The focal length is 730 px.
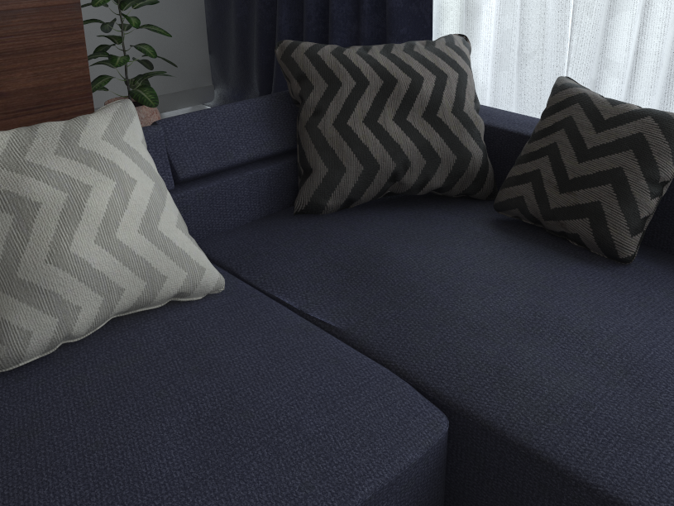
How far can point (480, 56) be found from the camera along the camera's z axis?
9.25ft

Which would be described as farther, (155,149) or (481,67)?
(481,67)

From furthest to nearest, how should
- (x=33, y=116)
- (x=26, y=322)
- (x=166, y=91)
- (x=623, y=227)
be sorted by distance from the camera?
(x=166, y=91) → (x=33, y=116) → (x=623, y=227) → (x=26, y=322)

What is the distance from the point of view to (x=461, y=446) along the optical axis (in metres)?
1.33

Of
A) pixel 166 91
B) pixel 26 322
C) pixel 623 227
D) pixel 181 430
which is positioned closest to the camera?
pixel 181 430

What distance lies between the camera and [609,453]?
3.88ft

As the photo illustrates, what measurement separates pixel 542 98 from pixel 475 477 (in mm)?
1743

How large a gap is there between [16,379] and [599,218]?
127 centimetres

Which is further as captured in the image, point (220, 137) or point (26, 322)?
point (220, 137)

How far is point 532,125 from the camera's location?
205 centimetres

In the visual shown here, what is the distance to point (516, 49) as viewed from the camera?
8.86 ft

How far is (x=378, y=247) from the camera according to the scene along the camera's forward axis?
176 cm

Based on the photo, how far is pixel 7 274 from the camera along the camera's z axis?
53.0 inches

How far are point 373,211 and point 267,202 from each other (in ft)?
0.95

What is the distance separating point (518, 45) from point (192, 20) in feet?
6.64

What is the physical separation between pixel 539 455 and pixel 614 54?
5.45 feet

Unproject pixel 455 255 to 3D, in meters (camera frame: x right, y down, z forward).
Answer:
(0.28, 0.01, 1.71)

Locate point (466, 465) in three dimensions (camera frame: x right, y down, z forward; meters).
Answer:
(0.23, 0.37, 1.34)

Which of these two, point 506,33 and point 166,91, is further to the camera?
point 166,91

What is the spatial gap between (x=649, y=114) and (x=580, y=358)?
68 centimetres

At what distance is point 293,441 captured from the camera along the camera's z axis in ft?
3.99

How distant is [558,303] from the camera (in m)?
1.52

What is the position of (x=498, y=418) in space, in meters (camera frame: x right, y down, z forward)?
(0.27, 0.28, 1.27)
